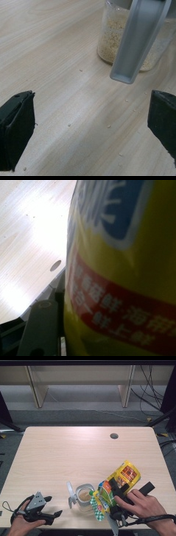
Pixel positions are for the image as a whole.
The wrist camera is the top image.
Which has more distance from the camera: point (105, 98) or the jar @ (129, 40)?
[A] point (105, 98)
[B] the jar @ (129, 40)
Answer: A
Work out which of point (148, 167) and point (3, 8) is closer to the camera.
[A] point (148, 167)
[B] point (3, 8)
Answer: A
checking depth order, point (89, 54) or point (32, 146) nearer the camera?
[A] point (32, 146)
[B] point (89, 54)
Answer: A
Does point (66, 51) sit beyond the 100 millimetres mark from the camera?
[A] No
[B] Yes
Answer: B
Distance of the jar @ (129, 40) relative to point (148, 167)?
[A] 98 millimetres
[B] 190 millimetres
[C] 710 millimetres
[D] 367 millimetres
Answer: A
How far into the scene is point (139, 32), counting from the camera?
[A] 174 millimetres
[B] 111 millimetres
Answer: B
Please estimate how far point (3, 8) lies from point (32, 146).
[A] 83 millimetres
[B] 134 millimetres
[C] 216 millimetres
Answer: C
